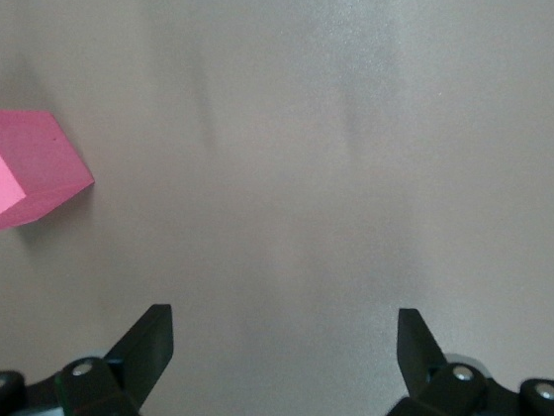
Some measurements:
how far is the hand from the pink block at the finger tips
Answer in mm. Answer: About 189 millimetres.
